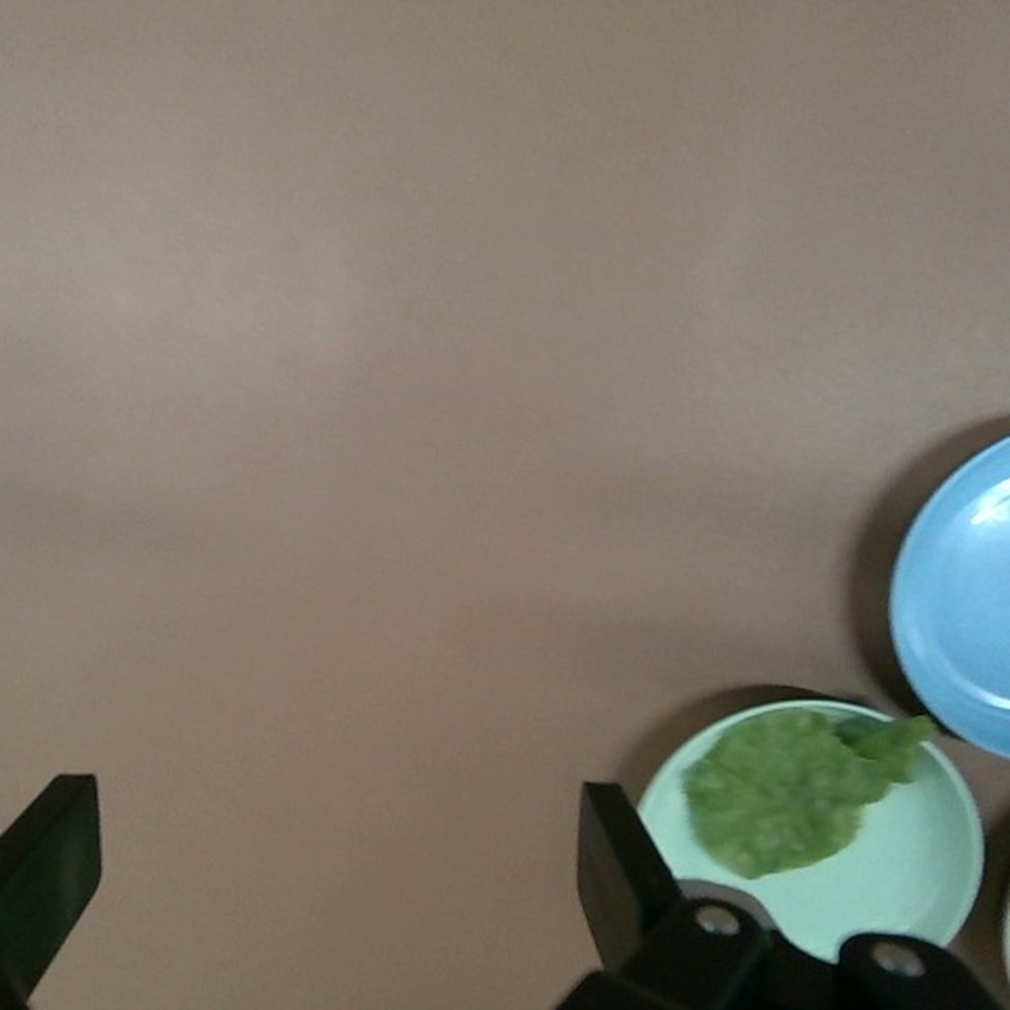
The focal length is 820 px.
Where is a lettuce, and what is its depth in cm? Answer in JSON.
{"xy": [779, 790], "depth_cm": 48.5}
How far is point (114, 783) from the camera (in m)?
0.542
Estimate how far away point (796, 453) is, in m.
0.467
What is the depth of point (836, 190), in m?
0.442
